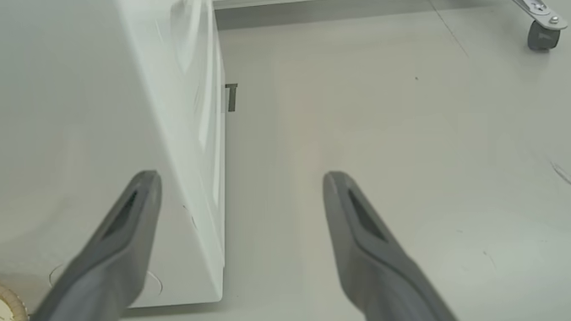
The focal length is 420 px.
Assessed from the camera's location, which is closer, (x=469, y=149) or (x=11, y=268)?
(x=11, y=268)

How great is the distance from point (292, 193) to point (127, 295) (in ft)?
1.647

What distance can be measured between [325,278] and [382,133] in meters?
0.268

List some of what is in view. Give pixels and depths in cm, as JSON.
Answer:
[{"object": "small castor", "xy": [542, 38], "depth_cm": 77.5}]

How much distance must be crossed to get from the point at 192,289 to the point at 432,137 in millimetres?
424

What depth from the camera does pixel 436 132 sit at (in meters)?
0.657

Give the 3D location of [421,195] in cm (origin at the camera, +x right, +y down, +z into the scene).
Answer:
(17.4, 4.6, 56.9)

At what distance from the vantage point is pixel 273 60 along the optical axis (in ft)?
2.686

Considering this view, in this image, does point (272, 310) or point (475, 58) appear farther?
point (475, 58)

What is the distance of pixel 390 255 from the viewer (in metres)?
0.087

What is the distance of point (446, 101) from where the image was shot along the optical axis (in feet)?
2.317

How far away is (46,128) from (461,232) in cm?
46.8

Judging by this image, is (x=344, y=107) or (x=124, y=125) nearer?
(x=124, y=125)

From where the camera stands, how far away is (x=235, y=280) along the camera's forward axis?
484 millimetres

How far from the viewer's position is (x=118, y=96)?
0.238 m

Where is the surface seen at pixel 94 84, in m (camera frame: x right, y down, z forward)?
(-0.111, -0.045, 0.230)

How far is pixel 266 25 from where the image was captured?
36.26 inches

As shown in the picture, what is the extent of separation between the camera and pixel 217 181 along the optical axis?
0.485 meters
